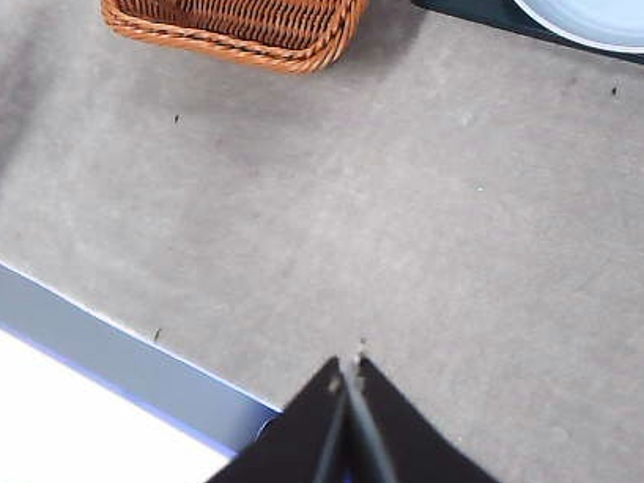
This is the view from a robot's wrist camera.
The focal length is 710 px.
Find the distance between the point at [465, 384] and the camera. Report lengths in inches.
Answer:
Maybe 16in.
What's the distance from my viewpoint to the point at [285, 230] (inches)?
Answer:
The point at [285, 230] sits about 18in away.
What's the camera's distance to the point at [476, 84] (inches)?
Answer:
I'd say 17in.
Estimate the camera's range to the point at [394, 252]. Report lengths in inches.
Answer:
17in, roughly.
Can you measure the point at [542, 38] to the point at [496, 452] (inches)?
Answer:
I get 10in.
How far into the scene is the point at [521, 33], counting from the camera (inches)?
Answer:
17in from the camera.
